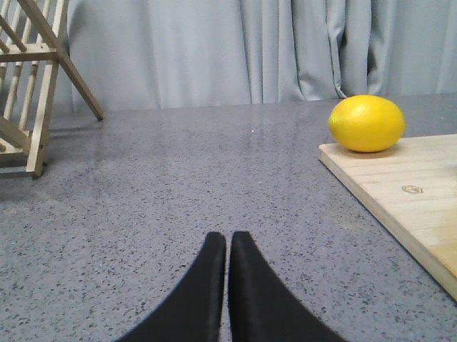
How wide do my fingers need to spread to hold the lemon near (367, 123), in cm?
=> About 8.2 cm, judging by the image.
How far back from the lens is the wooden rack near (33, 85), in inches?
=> Somewhere near 19.7 in.
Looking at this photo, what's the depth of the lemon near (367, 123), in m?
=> The camera is 0.371 m from the lemon near (367, 123).
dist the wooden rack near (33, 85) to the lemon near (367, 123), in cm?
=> About 44.4 cm.
